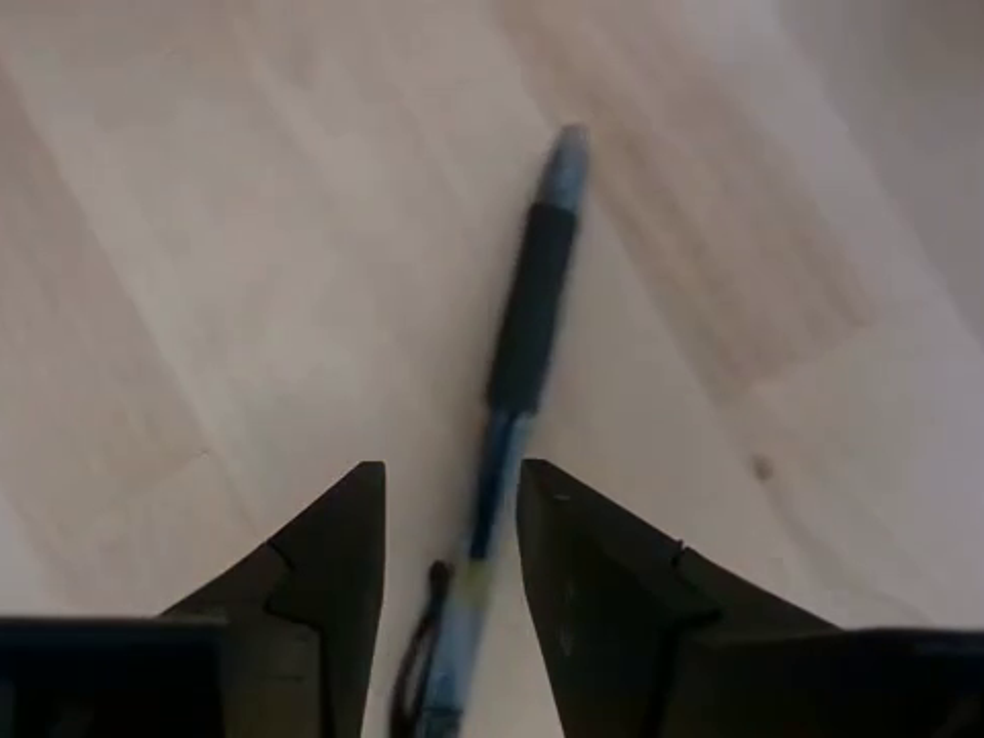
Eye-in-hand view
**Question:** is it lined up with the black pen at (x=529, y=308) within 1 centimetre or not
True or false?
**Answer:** false

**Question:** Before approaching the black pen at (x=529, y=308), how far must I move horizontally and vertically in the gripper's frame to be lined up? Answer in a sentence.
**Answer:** In the end effector's frame, pointing the fingers straight at the black pen at (x=529, y=308) calls for a shift of 1.5 centimetres to the right and 2.4 centimetres up.

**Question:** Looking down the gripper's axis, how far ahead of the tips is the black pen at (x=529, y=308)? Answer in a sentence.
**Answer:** The along-axis distance from the fingertips to the black pen at (x=529, y=308) works out to 2.6 centimetres.

